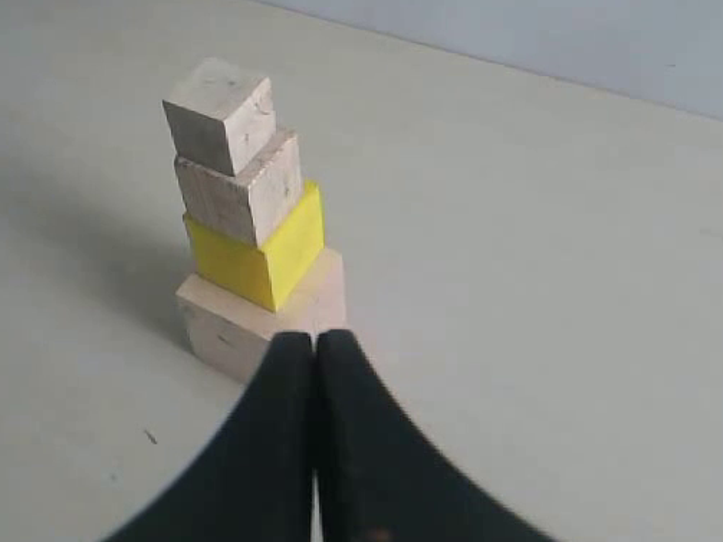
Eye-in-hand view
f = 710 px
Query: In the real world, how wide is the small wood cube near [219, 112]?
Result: The small wood cube near [219, 112] measures 2.3 inches across.
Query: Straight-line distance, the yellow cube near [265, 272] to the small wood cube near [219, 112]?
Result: The straight-line distance between the yellow cube near [265, 272] and the small wood cube near [219, 112] is 4.4 inches.
